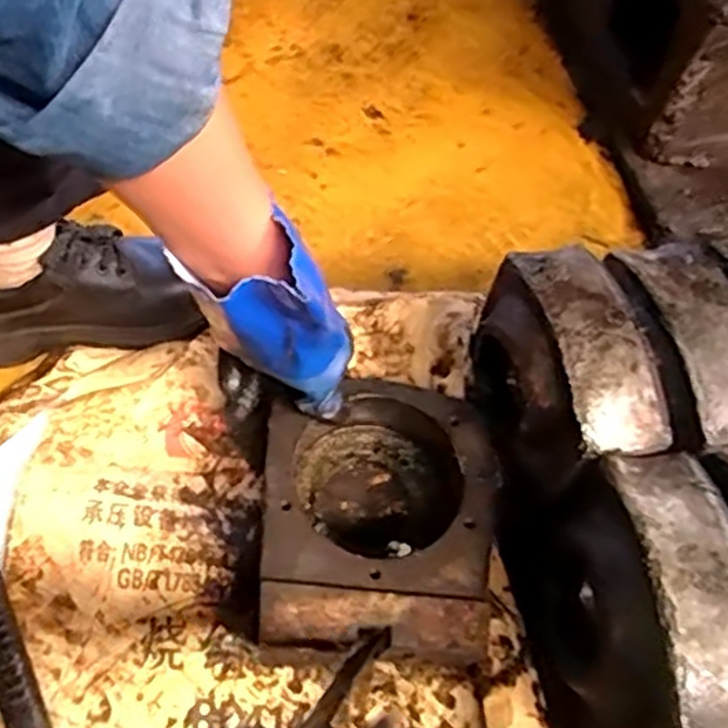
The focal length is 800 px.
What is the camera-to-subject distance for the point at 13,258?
0.571 metres

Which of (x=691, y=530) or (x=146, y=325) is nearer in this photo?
(x=691, y=530)

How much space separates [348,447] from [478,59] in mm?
540

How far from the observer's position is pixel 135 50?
12.50 inches

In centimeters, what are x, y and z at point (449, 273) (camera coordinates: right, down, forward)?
(8.1, -8.7, 76.8)

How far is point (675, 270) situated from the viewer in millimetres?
552

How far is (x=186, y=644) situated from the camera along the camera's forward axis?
0.551 metres

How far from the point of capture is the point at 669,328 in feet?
1.708

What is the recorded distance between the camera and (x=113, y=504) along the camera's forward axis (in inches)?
22.69

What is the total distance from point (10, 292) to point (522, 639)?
0.453 metres

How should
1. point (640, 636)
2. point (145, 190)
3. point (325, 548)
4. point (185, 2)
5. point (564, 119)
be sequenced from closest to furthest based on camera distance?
point (185, 2) < point (145, 190) < point (640, 636) < point (325, 548) < point (564, 119)

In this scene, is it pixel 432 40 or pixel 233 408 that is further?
pixel 432 40

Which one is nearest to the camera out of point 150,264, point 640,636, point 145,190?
point 145,190

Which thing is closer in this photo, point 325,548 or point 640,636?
point 640,636

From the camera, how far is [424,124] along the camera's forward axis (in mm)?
866

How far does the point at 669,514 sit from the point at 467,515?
5.51 inches

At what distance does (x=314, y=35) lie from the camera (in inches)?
36.37

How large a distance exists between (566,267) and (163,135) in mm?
304

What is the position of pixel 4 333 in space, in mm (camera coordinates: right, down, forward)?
(-289, -24, 620)

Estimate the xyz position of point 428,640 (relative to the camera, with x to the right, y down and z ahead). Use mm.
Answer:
(39, 171, 504)

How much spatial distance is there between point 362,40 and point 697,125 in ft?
1.243

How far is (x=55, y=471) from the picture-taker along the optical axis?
0.577m

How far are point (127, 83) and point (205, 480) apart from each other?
36.5 cm
